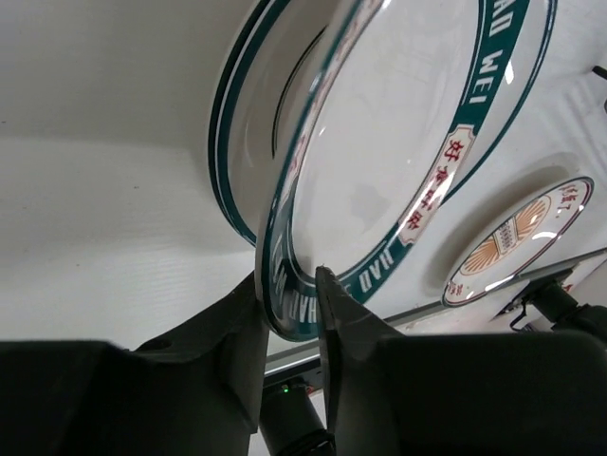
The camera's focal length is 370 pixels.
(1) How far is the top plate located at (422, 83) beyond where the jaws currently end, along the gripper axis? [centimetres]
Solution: 8.6
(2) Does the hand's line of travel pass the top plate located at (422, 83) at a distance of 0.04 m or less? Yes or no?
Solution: no
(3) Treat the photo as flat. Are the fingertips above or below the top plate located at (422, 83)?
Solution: below
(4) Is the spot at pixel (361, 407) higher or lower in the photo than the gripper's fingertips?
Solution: lower
